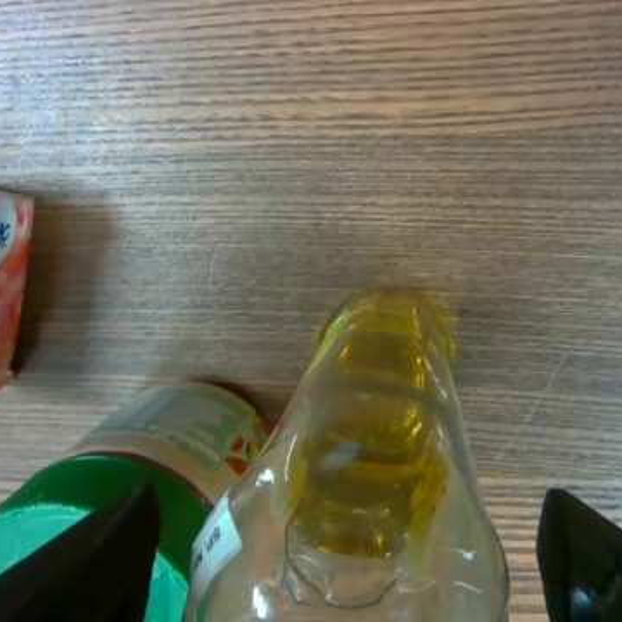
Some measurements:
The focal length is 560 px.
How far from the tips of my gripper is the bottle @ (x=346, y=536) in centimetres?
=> It measures 2.4 cm.
